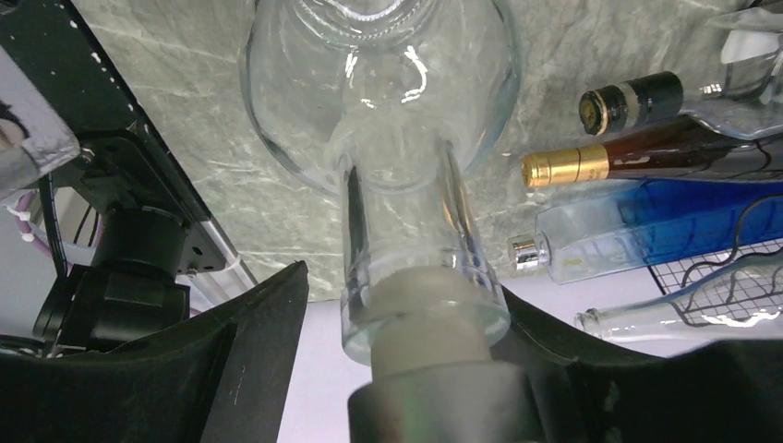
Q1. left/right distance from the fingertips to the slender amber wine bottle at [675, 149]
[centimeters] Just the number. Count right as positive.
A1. +22.3

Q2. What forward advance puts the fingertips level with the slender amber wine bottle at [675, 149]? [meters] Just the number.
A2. 0.162

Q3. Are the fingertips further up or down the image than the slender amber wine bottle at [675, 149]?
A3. down

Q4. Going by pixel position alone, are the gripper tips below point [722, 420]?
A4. no

